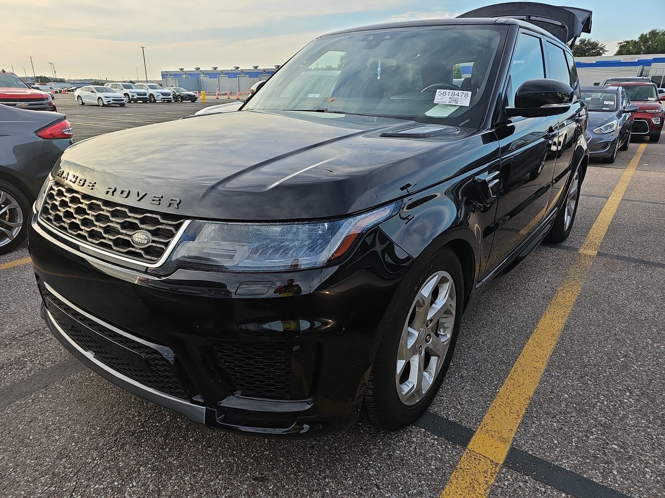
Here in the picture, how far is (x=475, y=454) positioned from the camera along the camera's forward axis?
6.34 ft

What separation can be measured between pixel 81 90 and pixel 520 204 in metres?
39.2

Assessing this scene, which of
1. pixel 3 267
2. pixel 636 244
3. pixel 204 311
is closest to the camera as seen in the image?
pixel 204 311

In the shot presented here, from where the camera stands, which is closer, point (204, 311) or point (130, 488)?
point (204, 311)

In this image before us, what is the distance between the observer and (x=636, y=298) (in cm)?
345

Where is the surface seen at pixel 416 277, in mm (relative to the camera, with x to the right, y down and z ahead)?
(306, 103, 1700)

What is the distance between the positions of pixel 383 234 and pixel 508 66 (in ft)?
5.37

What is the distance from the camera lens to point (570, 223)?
4.83 meters

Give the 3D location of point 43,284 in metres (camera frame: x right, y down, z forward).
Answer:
(-1.24, 0.15, 2.00)

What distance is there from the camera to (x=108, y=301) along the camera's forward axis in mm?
1612

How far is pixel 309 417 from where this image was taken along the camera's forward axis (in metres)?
1.58

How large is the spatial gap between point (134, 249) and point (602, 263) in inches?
159

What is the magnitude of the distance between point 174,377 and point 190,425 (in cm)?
60

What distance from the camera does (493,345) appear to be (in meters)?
2.79

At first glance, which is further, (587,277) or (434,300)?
(587,277)

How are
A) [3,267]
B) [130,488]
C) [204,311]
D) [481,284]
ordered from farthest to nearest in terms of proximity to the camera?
[3,267] → [481,284] → [130,488] → [204,311]

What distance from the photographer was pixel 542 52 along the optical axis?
3318mm

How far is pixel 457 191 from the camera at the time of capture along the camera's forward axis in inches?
77.4

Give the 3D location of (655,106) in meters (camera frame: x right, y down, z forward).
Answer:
(9.07, -4.01, 13.14)

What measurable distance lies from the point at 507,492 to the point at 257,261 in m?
1.28

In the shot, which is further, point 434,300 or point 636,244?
point 636,244

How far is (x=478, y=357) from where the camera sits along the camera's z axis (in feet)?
8.73

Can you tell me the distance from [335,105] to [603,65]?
212 ft
